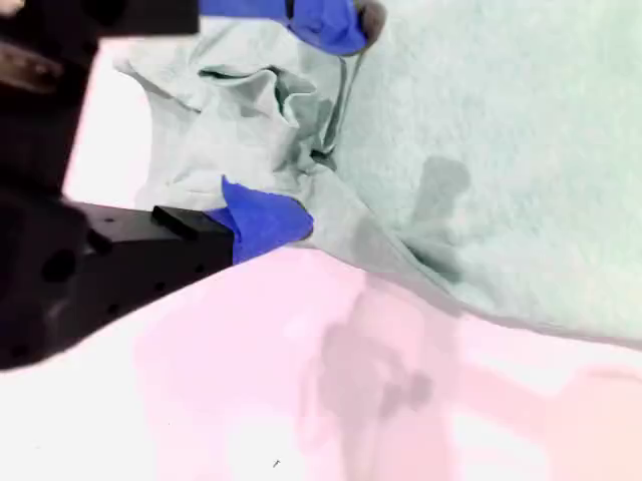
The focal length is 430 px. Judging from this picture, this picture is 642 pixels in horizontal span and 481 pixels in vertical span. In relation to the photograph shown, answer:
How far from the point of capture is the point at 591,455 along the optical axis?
0.434 feet

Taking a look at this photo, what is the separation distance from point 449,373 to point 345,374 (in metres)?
0.049

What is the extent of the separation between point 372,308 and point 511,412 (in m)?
0.064

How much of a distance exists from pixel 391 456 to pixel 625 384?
91 mm

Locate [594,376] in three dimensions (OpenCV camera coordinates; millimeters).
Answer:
(76, 48, 133)

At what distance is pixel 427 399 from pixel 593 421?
0.055 metres

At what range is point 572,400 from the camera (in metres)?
0.137

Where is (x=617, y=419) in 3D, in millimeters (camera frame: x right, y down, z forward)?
(80, 60, 129)

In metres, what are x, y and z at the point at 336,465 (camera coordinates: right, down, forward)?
(-0.003, 0.110, 0.188)

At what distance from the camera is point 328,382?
19.5 cm

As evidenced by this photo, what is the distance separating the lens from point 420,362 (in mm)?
169

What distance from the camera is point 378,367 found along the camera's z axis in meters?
0.180

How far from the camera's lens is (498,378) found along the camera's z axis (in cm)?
15.0

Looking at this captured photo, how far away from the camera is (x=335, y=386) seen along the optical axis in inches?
7.56

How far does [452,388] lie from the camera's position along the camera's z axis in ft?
0.526

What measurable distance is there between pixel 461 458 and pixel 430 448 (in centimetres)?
1.2

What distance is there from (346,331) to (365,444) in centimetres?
5.0

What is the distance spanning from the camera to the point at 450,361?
6.35 inches
